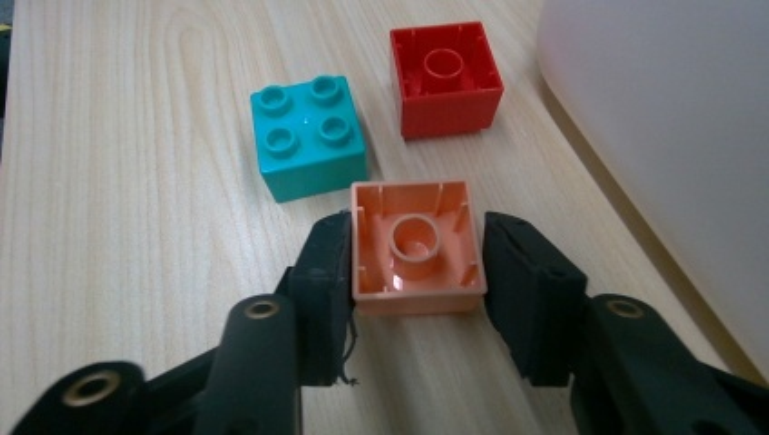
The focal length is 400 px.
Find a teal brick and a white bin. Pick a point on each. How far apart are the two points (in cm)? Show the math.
Teal brick: at (309, 136), depth ≈ 11.8 cm
White bin: at (670, 136), depth ≈ 9.5 cm
Gap across the image ≈ 9.2 cm
Depth gap = 11.8 - 9.5 = 2.3 cm
Distance = sqrt(gap across the image^2 + depth gap^2) = sqrt(9.2^2 + 2.3^2) = 9.5 cm
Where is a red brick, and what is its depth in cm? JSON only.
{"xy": [445, 77], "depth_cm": 12.4}
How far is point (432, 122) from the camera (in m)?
0.129
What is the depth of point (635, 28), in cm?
9.4
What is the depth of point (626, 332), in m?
0.061
